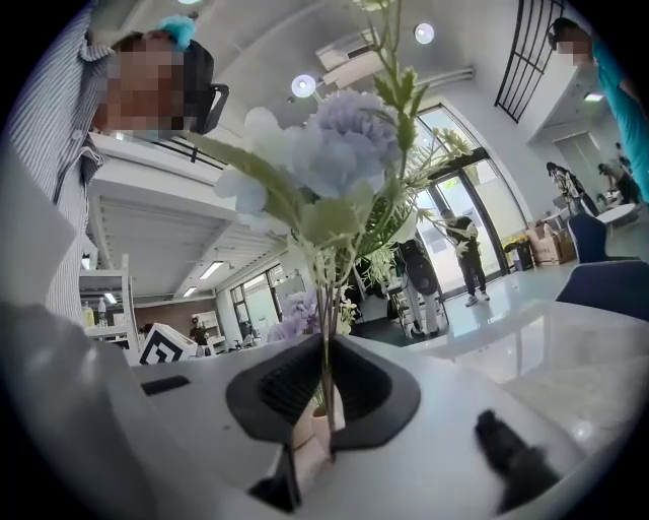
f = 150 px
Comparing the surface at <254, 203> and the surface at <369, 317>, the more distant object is the surface at <369, 317>.
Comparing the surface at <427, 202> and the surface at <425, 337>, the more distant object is the surface at <427, 202>.
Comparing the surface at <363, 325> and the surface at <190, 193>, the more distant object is the surface at <363, 325>.
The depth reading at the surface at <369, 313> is 2.78 m.
